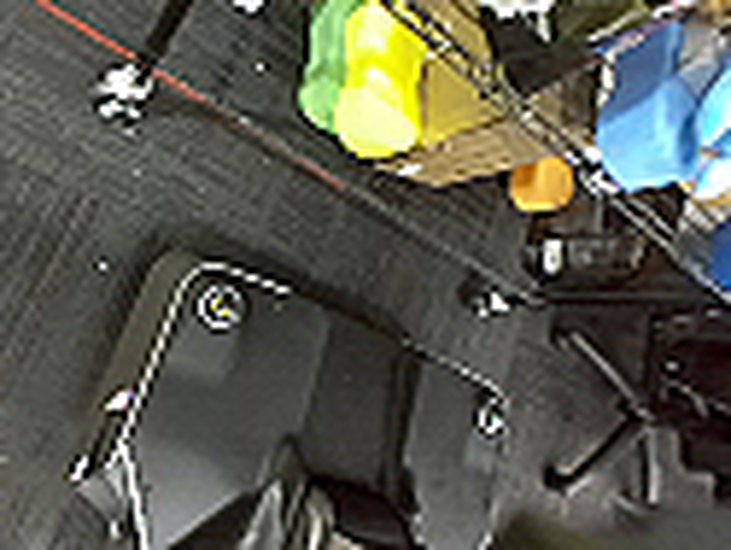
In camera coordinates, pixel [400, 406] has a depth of 85.3 cm.
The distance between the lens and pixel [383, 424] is 83.2 cm.
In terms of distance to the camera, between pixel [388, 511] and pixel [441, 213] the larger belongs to pixel [441, 213].
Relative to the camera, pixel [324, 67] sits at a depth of 80.3 cm.
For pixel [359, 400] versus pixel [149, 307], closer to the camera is pixel [149, 307].
